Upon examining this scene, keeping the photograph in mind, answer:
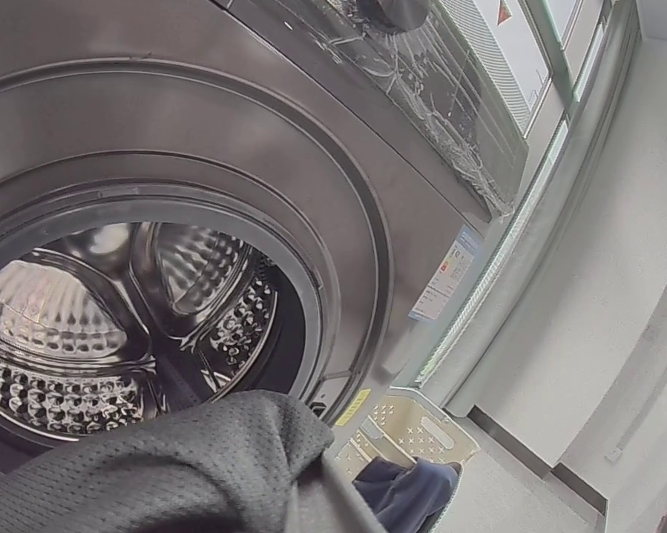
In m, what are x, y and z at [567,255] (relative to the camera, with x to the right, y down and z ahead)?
(1.372, -0.032, 2.139)

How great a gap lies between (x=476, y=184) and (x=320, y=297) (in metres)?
0.190

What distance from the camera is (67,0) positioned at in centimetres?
12.3

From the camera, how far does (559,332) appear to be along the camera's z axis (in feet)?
6.899

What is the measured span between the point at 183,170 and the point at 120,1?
10.1cm

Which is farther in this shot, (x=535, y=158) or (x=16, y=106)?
(x=535, y=158)

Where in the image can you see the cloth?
[107, 503]

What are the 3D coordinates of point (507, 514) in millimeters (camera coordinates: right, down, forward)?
(759, 1047, 1471)

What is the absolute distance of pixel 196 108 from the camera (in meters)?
0.194

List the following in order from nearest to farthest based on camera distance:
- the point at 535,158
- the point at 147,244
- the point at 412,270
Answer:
the point at 412,270 → the point at 147,244 → the point at 535,158

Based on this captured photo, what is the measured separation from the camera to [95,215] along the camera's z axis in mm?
183

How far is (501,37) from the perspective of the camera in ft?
4.911

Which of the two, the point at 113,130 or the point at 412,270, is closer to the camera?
the point at 113,130

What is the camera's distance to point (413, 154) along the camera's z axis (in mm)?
304

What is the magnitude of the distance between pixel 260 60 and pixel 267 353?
0.949ft

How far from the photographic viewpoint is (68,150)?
0.163 metres

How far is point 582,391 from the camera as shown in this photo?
6.531ft

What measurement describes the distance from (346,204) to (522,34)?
1883 mm
